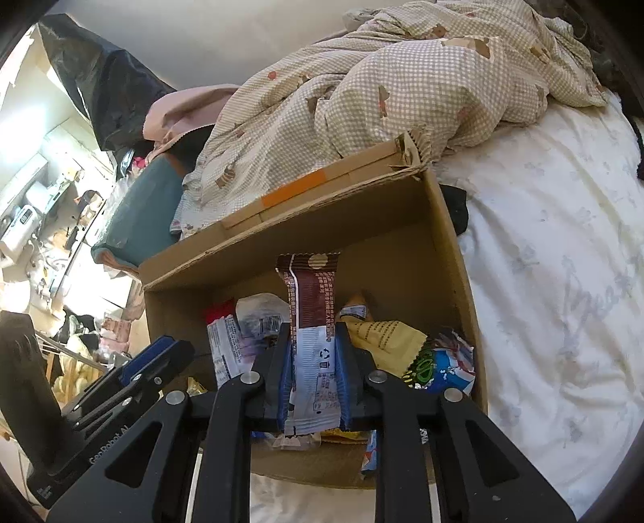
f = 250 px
[request] What is the depth value of the surface at column 385, row 444? In centimeters, please. Just the number.
[reply] 4.9
[request] How far away from the viewer does the surface at column 446, row 325 sit? In centimeters, please. Just the number.
[reply] 18.4
[request] does the surface at column 334, row 452 exceed 9 centimeters in distance from the camera
Write 1 for yes and 0 for no.
[reply] 1
[request] What depth does the camera see the surface at column 399, row 365 at? In centimeters, please. Just the number.
[reply] 13.3
[request] Which is at a greater distance from the camera, the surface at column 339, row 316 or the surface at column 228, row 153?
[reply] surface at column 228, row 153
